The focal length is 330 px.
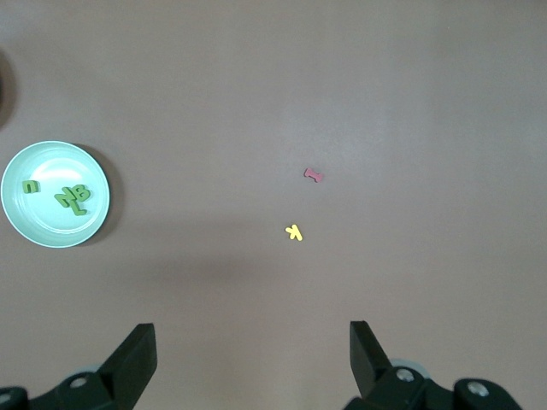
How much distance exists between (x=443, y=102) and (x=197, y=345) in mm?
638

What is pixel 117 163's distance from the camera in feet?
1.936

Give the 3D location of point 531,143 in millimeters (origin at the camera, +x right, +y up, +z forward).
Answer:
(464, 115, 595)

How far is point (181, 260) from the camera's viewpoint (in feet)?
2.009

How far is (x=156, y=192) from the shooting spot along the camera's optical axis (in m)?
0.596

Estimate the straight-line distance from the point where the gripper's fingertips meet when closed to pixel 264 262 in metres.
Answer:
0.453

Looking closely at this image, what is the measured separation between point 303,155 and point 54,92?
0.453 m

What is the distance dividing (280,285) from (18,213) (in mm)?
487

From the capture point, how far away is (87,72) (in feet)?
1.875

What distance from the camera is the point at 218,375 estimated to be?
0.639 m

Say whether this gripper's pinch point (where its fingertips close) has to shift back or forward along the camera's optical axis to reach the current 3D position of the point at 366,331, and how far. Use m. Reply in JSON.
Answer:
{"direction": "back", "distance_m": 0.028}

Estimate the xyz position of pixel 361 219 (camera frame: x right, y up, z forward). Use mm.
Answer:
(156, -25, 607)

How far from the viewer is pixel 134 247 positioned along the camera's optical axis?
60.8cm

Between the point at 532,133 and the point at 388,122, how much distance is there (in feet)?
0.867

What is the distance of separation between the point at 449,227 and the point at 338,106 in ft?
1.001

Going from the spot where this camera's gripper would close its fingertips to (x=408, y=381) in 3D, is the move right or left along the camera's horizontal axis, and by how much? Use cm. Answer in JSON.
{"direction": "right", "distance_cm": 5.2}

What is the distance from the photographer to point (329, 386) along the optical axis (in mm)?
643

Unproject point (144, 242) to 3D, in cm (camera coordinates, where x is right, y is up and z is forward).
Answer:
(-24.1, -6.6, 60.7)

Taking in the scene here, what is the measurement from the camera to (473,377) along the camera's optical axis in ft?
2.089

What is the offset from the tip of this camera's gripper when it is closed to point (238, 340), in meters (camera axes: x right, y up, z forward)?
(-0.060, -0.197, 0.468)

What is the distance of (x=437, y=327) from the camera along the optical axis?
0.632 metres

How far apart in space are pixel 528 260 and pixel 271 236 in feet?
1.606
